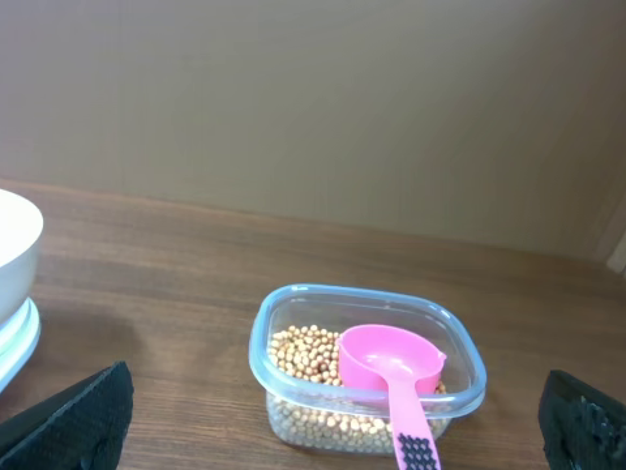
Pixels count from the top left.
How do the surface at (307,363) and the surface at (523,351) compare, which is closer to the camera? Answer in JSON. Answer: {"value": "surface at (307,363)"}
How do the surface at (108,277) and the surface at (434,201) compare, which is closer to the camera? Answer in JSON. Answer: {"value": "surface at (108,277)"}
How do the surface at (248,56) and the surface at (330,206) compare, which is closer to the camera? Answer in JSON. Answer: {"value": "surface at (248,56)"}
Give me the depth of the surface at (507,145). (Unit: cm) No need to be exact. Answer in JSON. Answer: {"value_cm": 60}
